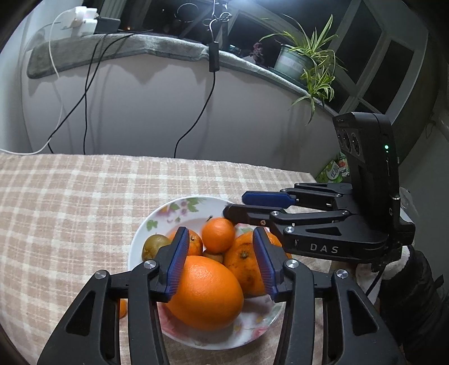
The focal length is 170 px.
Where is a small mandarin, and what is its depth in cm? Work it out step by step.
Location: (218, 235)
Edge pixels: (201, 235), (235, 235)
Size in the image = 235 - 201 = 34 px
Actual size ~ 3.5 cm
Distance = focal length * actual size / size in the image = 170 * 3.5 / 34 = 17.5 cm
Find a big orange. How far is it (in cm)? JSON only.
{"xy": [206, 289], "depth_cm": 11.3}
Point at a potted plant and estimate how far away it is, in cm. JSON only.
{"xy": [303, 62], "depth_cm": 37.5}
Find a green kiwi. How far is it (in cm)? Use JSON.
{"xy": [153, 246], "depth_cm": 13.7}
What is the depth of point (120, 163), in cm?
24.5
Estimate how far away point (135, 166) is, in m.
0.252
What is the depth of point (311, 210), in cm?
35.5
